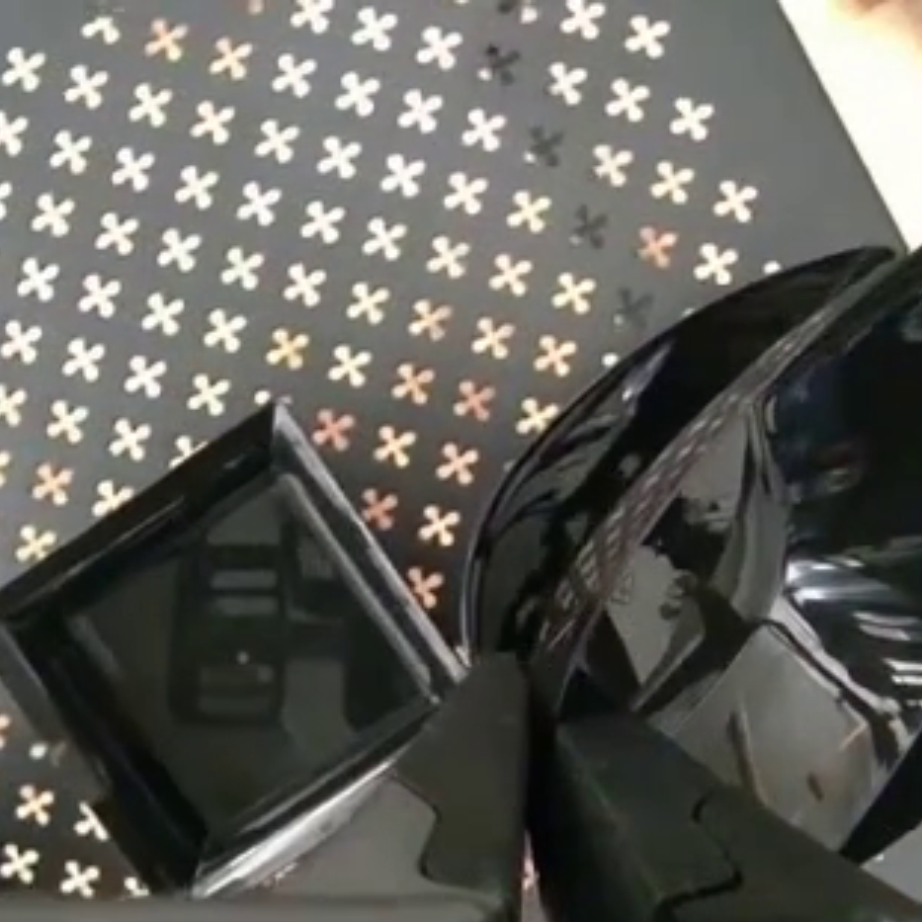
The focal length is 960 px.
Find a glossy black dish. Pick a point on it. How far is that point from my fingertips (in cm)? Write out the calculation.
Where the fingertips would meet: pixel (539, 711), depth ≈ 11.0 cm
Glossy black dish: pixel (211, 647), depth ≈ 16.2 cm
Forward = object depth - fingertip depth = 16.2 - 11.0 = 5.2 cm
Right of the fingertips ≈ -5.0 cm
Down from the fingertips ≈ -0.1 cm
Straight-line distance = √(forward² + right² + down²) = √(5.2² + (-5.0)² + (-0.1)²) = 7.2 cm
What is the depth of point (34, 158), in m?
0.164
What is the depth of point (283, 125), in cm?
16.4
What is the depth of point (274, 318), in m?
0.166
